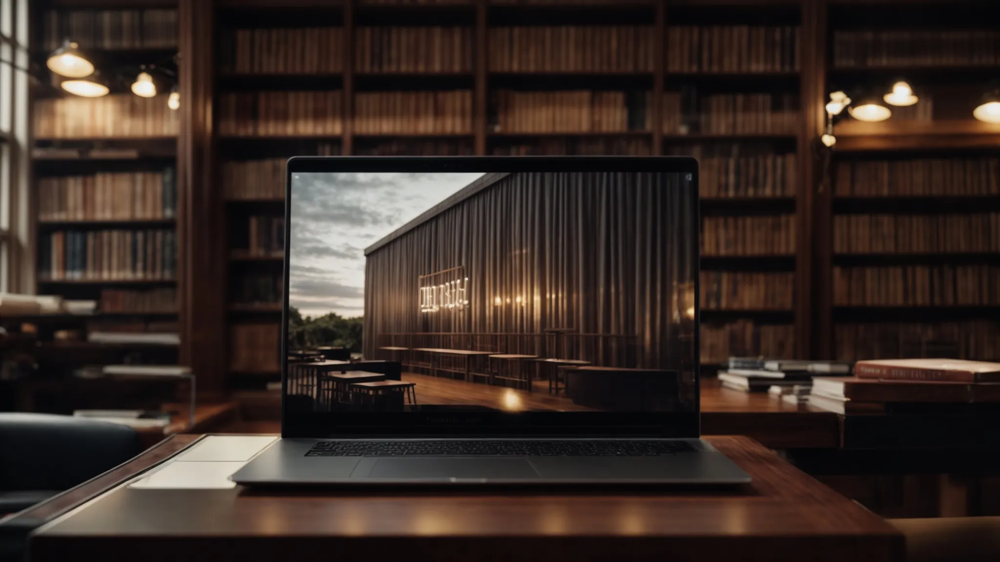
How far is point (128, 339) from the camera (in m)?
2.393
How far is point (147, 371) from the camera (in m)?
2.057
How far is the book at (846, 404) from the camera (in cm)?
132.6
